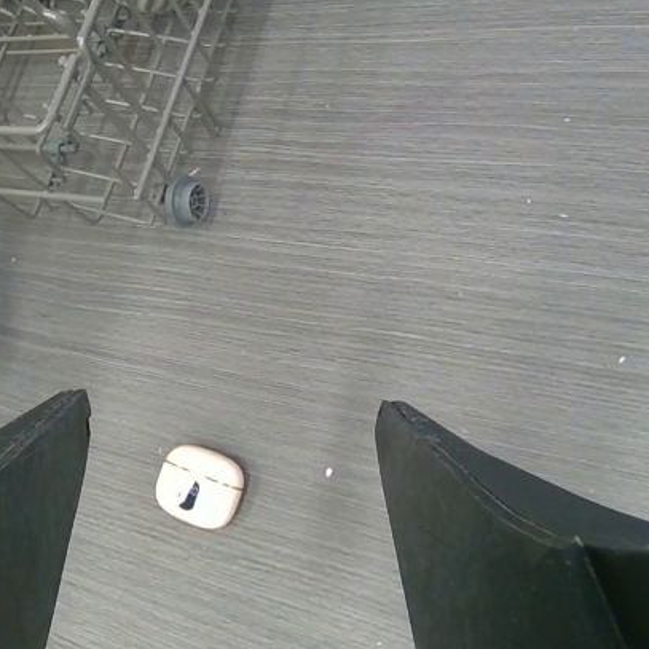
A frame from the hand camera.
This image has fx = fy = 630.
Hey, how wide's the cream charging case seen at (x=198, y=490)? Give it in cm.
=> Best guess: 5.0 cm.
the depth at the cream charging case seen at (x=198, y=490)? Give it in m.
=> 0.373 m.
